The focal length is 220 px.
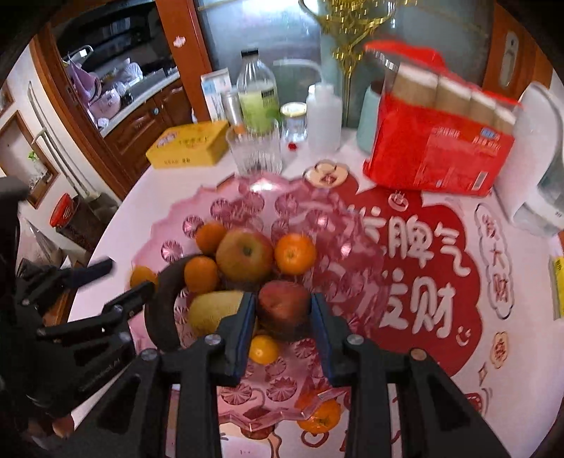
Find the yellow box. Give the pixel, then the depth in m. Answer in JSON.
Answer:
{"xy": [189, 143], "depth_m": 0.369}

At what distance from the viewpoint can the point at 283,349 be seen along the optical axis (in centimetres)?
20.3

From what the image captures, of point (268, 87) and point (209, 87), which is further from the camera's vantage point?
point (209, 87)

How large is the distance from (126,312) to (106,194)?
1.359 m

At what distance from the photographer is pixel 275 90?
325 mm

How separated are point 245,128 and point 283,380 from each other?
0.454 m

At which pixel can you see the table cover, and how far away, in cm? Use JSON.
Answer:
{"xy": [423, 254], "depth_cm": 25.5}

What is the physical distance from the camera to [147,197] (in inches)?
14.82

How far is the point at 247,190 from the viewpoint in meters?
0.269

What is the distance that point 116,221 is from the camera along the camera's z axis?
1.174ft

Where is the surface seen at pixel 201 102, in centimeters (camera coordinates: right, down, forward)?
(-20.5, -35.5, 43.3)

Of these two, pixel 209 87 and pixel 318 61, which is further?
pixel 209 87

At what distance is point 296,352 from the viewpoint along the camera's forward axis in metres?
0.195

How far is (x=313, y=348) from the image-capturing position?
0.626 feet

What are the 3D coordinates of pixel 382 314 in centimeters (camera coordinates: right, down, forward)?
(8.4, 6.1, 16.2)

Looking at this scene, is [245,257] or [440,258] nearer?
[245,257]

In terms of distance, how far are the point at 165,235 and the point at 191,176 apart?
189 mm

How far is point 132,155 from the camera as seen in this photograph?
981mm

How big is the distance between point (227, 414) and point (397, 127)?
1.205ft

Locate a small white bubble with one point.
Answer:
(495, 254)
